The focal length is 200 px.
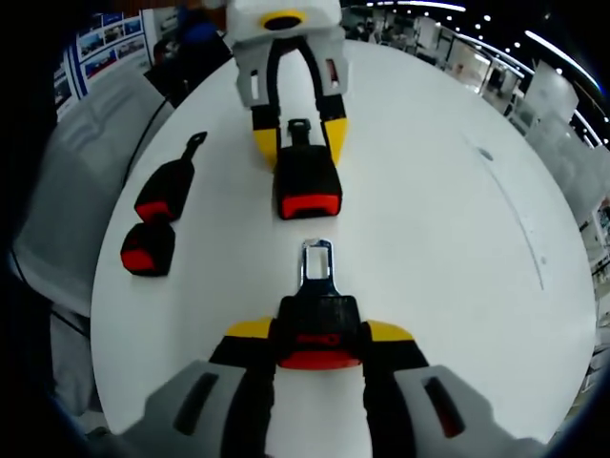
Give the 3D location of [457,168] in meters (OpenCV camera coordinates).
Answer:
(0.203, -0.090, 0.216)

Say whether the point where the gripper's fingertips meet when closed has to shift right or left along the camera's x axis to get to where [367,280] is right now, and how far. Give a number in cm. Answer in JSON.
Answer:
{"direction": "right", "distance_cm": 3.8}

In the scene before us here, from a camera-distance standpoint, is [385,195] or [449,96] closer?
[385,195]

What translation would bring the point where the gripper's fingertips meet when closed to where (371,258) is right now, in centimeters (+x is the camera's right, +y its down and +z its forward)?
(4.3, -4.2, 2.8)

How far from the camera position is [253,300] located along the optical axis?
0.136 metres

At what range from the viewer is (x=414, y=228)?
0.548 ft

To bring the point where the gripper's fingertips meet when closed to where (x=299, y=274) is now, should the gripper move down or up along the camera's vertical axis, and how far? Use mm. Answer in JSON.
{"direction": "up", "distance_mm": 32}

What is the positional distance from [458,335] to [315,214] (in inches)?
6.36

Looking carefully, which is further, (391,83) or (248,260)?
(391,83)

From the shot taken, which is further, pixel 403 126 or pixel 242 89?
pixel 403 126

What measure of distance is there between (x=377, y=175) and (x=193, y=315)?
215 millimetres

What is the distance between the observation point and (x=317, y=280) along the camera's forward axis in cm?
13.7

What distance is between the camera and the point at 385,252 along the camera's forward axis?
0.510ft

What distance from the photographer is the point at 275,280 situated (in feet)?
0.470

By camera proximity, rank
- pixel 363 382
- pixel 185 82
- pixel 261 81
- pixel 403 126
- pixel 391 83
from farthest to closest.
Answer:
pixel 185 82 → pixel 391 83 → pixel 403 126 → pixel 261 81 → pixel 363 382

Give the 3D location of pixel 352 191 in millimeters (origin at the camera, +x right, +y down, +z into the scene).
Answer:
(39, -40, 186)

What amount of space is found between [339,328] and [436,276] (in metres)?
0.101

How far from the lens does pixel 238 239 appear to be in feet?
0.521

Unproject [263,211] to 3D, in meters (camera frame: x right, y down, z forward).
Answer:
(-0.042, -0.019, 0.173)

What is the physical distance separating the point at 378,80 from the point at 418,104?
0.457 ft

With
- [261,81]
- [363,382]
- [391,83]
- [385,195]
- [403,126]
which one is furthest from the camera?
[391,83]

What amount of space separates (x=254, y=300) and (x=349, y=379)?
88 mm

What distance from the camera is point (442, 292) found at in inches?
5.42

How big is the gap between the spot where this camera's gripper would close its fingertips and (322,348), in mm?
29

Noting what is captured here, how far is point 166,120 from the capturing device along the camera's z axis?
29.9cm

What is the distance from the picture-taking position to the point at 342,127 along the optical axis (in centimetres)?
15.6

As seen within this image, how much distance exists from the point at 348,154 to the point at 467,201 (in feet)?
0.515
